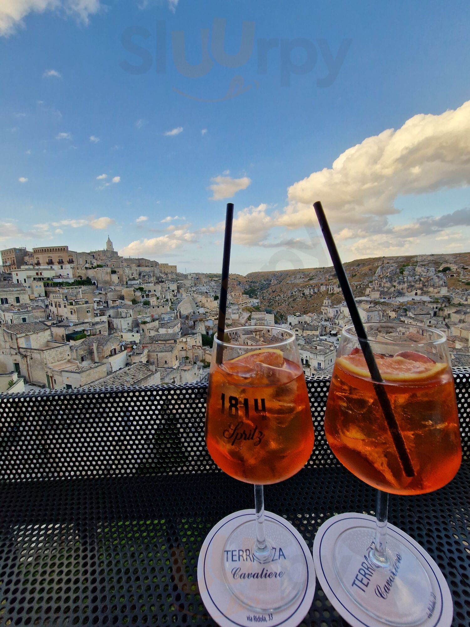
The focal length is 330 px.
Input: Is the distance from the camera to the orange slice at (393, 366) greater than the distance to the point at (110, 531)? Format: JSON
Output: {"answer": false}
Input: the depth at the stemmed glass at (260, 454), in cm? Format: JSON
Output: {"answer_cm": 21.5}
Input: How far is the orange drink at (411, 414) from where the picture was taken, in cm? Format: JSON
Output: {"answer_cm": 20.4}
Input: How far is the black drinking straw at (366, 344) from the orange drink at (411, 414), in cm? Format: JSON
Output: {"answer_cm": 5.0}
